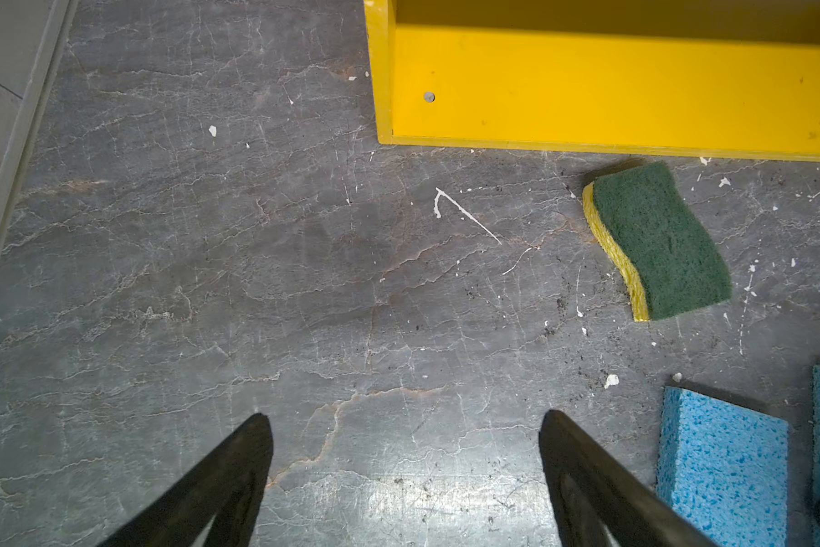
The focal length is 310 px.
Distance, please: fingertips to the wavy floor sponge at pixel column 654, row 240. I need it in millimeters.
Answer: It's 244 millimeters.
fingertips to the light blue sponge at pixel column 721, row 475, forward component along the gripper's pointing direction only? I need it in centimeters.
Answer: 6.2 centimeters more.
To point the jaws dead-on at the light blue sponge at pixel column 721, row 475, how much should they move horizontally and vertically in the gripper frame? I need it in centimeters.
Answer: It's 21.5 centimeters right and 12.8 centimeters down.
